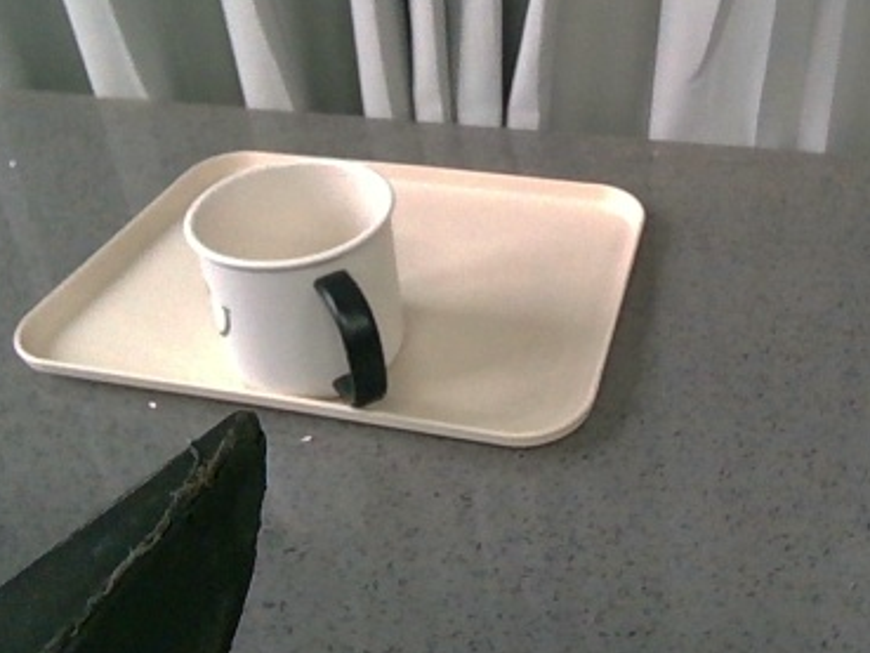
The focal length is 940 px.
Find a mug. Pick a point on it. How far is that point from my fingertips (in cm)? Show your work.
Where the fingertips would meet: at (652, 443), depth: about 10.0 cm
Mug: at (291, 239), depth: about 48.3 cm
Forward = object depth - fingertip depth = 48.3 - 10.0 = 38.3 cm
Right of the fingertips: about -15.6 cm
Down from the fingertips: about -1.9 cm
Total distance = sqrt(forward^2 + right^2 + down^2) = sqrt(38.3^2 + (-15.6)^2 + (-1.9)^2) = 41.4 cm
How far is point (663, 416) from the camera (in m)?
0.442
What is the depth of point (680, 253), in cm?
56.0
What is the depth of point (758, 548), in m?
0.377
